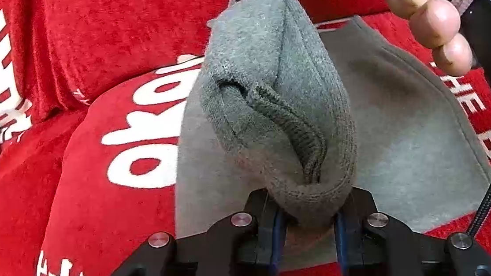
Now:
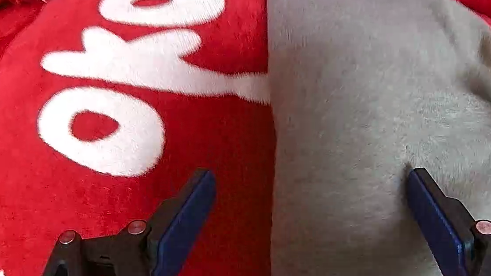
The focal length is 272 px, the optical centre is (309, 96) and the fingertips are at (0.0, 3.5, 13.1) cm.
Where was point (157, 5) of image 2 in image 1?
[172, 87]
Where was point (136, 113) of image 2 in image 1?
[170, 151]
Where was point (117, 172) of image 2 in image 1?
[163, 184]
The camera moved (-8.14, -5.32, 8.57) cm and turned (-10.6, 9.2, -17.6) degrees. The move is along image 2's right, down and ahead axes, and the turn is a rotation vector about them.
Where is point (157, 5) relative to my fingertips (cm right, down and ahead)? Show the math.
Same point in image 1: (172, 87)
Lens distortion: too large to triangulate
Depth: about 21.7 cm
Right of the camera: about -14.3 cm
Down from the camera: about -8.6 cm
From the fingertips = (right, down, depth) - fingertips = (-14.3, -8.6, 21.7) - (0.0, 3.5, 13.1) = (-14.3, -12.1, 8.6) cm
Between the fingers? no
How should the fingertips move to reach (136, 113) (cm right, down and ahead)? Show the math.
Same point in image 1: (170, 151)
Lens distortion: noticeable, but triangulation still works here
Without the rotation = (170, 151) rotated by (10.6, -9.2, 17.6) degrees = (107, 48)
Disparity in y = 48 - 113 = -65 px
Pixels from centre = 48 - 96 = -48 px
Depth = (focal length * move down - pixels from centre * move ahead) / disparity = (272 * (-5.32) - (-48) * 8.57) / (-65) = (-1447.04 - (-411.36)) / (-65) = -1035.68 / (-65) = 15.9 cm
Right of the camera: about -11.9 cm
Down from the camera: about 1.1 cm
From the fingertips = (right, down, depth) - fingertips = (-11.9, 1.1, 15.9) - (0.0, 3.5, 13.1) = (-11.9, -2.4, 2.8) cm
Between the fingers? no
